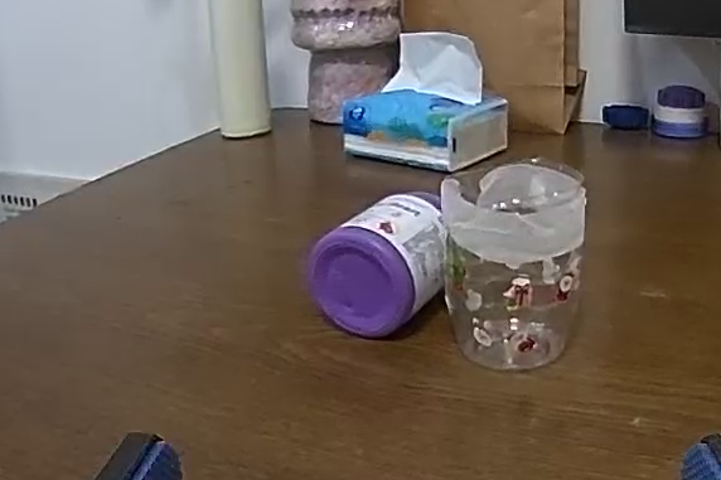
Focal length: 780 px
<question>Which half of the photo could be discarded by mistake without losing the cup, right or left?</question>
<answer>Left.</answer>
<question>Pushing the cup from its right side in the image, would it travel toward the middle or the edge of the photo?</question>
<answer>The middle.</answer>
